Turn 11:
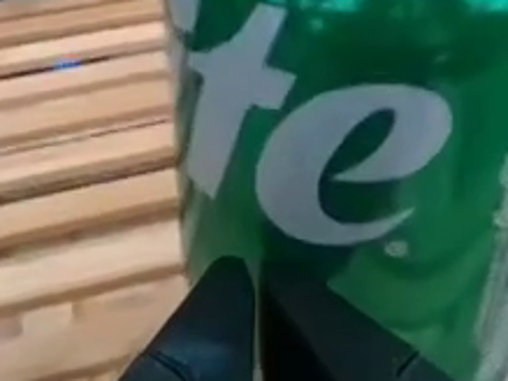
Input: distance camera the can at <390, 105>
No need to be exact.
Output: Maybe 10 cm.
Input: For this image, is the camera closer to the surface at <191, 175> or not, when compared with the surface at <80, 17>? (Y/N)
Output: Y
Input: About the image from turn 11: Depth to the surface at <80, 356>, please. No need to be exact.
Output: Looks like 18 cm.
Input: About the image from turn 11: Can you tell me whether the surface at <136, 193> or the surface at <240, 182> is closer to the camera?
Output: Going with the surface at <240, 182>.
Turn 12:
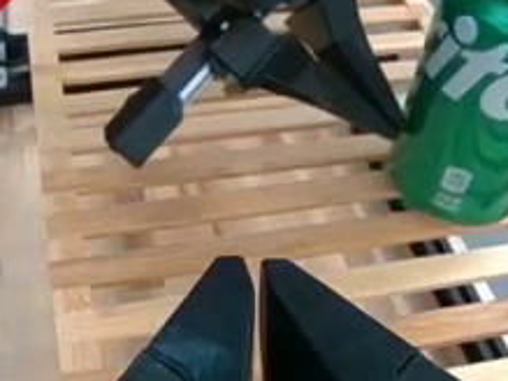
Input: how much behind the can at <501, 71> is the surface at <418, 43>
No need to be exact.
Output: I'd say 16 cm.
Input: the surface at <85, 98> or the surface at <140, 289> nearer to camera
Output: The surface at <140, 289>, I think.
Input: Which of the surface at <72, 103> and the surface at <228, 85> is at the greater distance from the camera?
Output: That would be the surface at <72, 103>.
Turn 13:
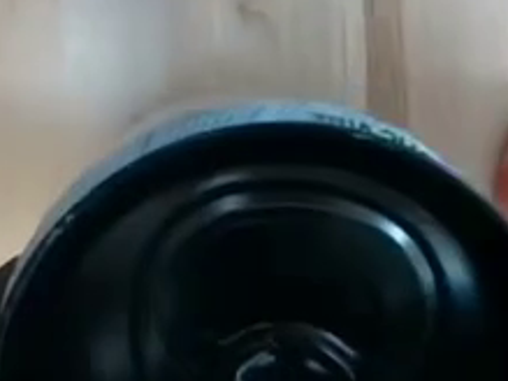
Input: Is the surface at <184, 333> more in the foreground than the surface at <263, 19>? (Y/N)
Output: Y
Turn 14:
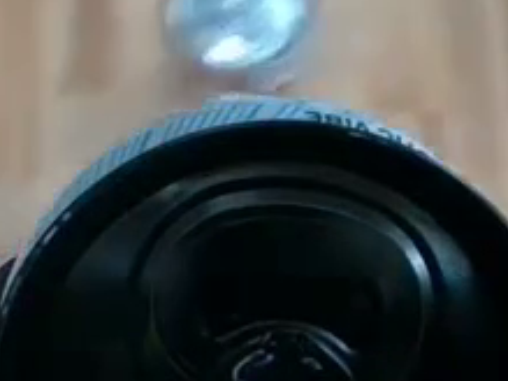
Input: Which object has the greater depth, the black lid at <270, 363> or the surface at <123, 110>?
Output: The farther one is the surface at <123, 110>.
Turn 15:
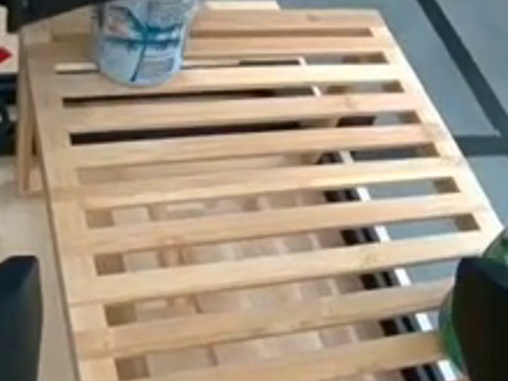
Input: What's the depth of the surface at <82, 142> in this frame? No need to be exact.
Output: Approximately 42 cm.
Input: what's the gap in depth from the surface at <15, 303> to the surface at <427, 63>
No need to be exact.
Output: The gap is 216 cm.
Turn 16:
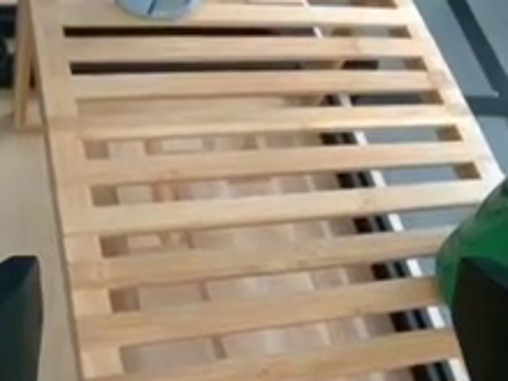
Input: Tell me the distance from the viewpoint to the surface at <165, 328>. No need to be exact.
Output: 33 cm, roughly.
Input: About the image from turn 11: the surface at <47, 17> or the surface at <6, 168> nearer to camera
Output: The surface at <6, 168>, by the look of it.
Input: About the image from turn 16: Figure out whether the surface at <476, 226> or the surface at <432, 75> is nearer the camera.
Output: The closer one is the surface at <476, 226>.
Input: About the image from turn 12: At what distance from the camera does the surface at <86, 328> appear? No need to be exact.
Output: Roughly 30 cm.
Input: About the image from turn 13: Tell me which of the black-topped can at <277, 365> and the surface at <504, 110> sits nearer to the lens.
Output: the black-topped can at <277, 365>
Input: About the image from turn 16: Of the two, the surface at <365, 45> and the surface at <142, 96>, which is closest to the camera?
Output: The surface at <142, 96> is closer to the camera.
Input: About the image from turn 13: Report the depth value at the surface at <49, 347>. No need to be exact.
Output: Close to 7 cm.
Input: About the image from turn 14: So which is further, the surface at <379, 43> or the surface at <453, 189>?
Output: My answer is the surface at <379, 43>.
